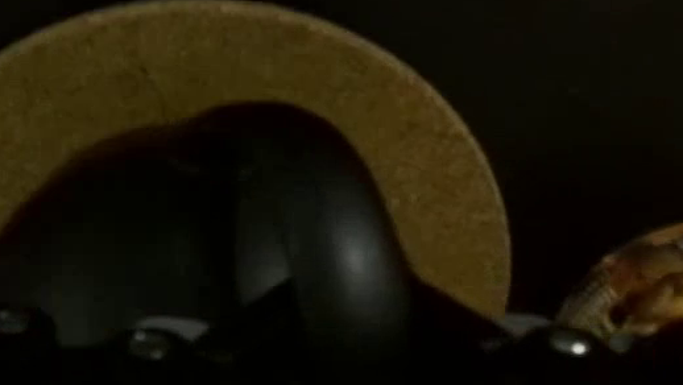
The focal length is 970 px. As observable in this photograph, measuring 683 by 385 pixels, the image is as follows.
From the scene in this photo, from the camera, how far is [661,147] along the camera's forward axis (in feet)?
0.95

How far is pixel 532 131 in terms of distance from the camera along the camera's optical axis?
0.922 feet

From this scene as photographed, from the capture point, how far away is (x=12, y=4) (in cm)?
23.8

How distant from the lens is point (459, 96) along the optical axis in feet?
0.90

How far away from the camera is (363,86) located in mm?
245

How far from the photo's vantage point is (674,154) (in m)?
0.29

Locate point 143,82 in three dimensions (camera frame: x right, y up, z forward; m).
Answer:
(-0.050, 0.028, 0.238)

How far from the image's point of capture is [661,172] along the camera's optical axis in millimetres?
294

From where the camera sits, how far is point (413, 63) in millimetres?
266

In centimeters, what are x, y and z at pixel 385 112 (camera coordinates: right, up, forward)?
(1.0, 2.0, 24.9)

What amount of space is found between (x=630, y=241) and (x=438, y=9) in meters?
0.10

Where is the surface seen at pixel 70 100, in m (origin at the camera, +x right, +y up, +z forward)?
(-0.068, 0.023, 0.237)

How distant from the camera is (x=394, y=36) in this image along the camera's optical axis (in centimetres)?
26.1
